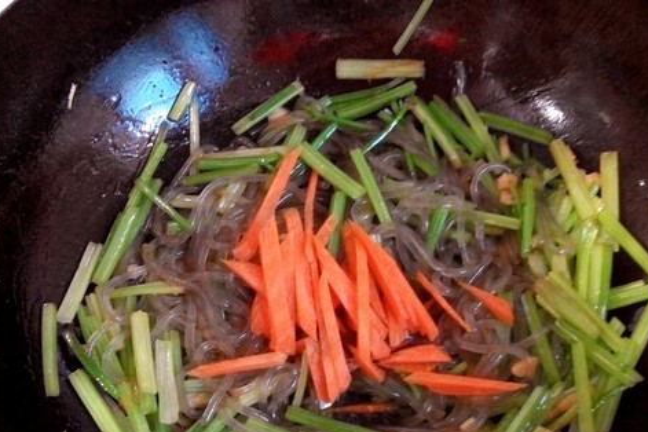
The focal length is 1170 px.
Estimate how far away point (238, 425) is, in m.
0.446
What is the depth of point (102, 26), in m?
0.451
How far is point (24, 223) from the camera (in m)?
0.447
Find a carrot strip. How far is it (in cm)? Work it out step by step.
Pixel: (275, 289)
Edges: (267, 222), (285, 352)
Span in the image = √((285 − 267)² + (352 − 222)²) = 131 px
Real span ≈ 5.0 cm
Distance from the camera = focal length × real span / span in the image = 1170 × 5.0 / 131 = 44.7 cm
